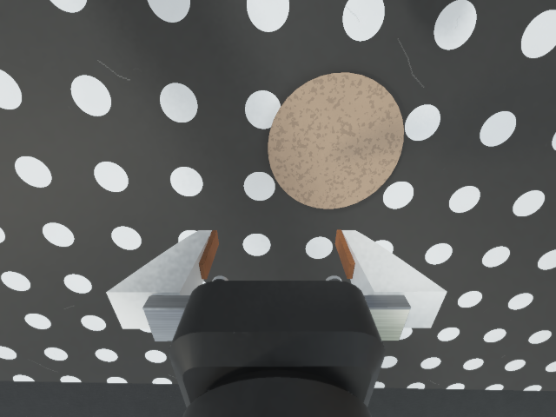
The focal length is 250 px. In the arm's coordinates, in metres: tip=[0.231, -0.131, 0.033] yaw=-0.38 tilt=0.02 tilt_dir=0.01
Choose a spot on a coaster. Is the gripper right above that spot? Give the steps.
Coaster: at (335, 140)
Where the gripper would land: (275, 181)
Error right in the image ≈ 0.044 m
Error up in the image ≈ 0.034 m
Image right, in the arm's axes = (cos(yaw), sin(yaw)) = (cos(-0.38), sin(-0.38)) = (0.929, -0.371)
Image up, in the arm's axes = (-sin(yaw), cos(yaw)) = (0.371, 0.929)
Move = error right * image right + error up * image up = 0.044 * (0.929, -0.371) + 0.034 * (0.371, 0.929) = (0.053, 0.015) m
Goal = tip + move = (0.231, -0.131) + (0.053, 0.015) = (0.284, -0.116) m
Distance to move = sqrt(0.053^2 + 0.015^2) = 0.055 m
Lined up (within 0.02 m)? 0.055 >= 0.02, so no
